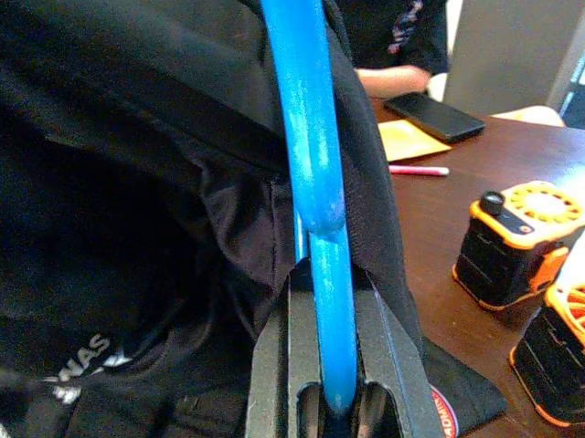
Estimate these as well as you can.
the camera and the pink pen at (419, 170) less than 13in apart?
No.
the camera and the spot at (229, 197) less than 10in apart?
Yes.
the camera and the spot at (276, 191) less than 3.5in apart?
No.
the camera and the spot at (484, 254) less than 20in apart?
Yes.
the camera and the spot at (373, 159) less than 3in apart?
No.
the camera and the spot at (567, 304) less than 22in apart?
Yes.
